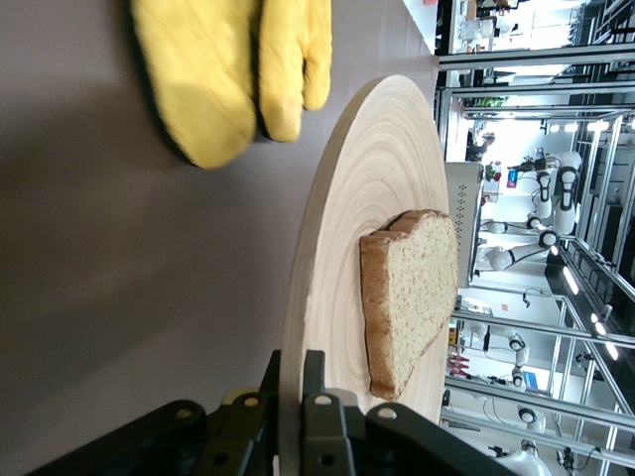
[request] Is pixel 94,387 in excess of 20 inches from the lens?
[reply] No
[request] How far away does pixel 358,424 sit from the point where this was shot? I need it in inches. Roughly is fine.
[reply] 4 inches
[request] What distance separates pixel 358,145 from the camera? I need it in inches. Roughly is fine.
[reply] 7 inches
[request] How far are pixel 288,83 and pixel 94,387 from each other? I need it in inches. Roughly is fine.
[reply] 9 inches
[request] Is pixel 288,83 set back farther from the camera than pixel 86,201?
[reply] Yes
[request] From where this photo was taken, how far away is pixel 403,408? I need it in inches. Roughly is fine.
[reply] 4 inches
